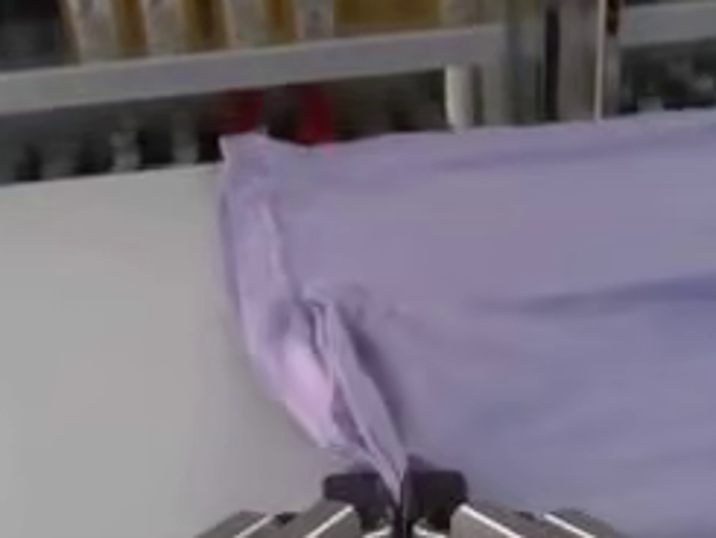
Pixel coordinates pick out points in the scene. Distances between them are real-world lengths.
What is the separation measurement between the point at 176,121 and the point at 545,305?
3.081ft

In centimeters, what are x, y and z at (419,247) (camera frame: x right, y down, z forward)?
(2.4, -0.9, 37.2)

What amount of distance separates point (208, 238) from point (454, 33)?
2.079ft

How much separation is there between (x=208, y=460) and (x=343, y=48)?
2.410ft

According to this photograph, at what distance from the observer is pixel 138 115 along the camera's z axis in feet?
3.969

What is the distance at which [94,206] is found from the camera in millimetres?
429

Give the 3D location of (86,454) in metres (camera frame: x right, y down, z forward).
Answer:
(-0.079, 0.054, 0.280)

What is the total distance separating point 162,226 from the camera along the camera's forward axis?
409mm

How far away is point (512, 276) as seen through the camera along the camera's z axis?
0.349 meters

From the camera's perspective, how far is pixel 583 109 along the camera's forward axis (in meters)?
0.929

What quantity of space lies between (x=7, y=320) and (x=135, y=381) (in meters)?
0.069

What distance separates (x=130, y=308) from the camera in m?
0.351

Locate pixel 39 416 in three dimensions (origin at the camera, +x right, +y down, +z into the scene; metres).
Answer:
(-0.099, 0.045, 0.296)

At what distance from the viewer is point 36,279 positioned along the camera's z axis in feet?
1.227

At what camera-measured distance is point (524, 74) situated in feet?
3.153

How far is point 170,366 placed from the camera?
1.043ft
